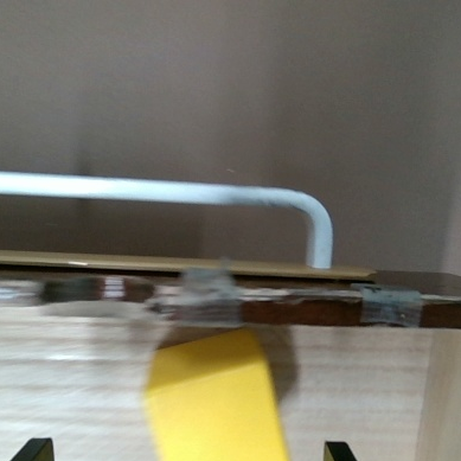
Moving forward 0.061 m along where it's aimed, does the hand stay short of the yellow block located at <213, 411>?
no
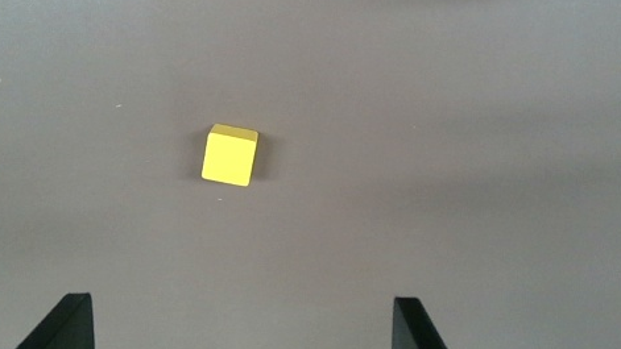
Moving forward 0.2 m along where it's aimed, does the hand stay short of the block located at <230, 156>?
yes
